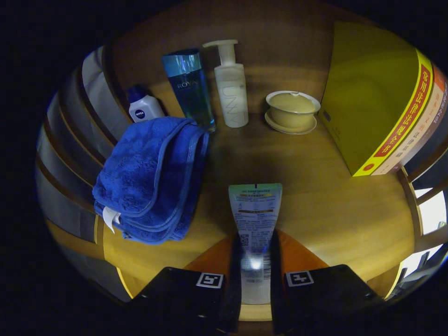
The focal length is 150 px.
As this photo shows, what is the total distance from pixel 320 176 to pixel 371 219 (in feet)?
0.335

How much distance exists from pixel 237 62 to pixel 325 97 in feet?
0.539

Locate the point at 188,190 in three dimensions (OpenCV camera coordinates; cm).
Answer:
(-3.7, 2.5, 15.0)

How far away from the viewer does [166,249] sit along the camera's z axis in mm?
155

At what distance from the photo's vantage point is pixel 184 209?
5.94 inches

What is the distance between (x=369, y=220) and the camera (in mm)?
113

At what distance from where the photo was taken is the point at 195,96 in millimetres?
193

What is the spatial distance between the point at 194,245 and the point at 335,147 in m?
0.257

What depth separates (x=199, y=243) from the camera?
15.3cm

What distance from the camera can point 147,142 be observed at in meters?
0.154

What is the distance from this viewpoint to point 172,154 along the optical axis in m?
0.153

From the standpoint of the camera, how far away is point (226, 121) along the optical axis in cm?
25.4

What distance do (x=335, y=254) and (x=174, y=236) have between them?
6.97 inches

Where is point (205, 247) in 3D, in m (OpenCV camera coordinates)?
(-0.025, 0.100, 0.148)

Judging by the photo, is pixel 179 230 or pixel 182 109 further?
pixel 182 109

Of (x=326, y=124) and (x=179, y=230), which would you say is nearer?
(x=179, y=230)

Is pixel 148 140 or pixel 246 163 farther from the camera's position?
pixel 246 163
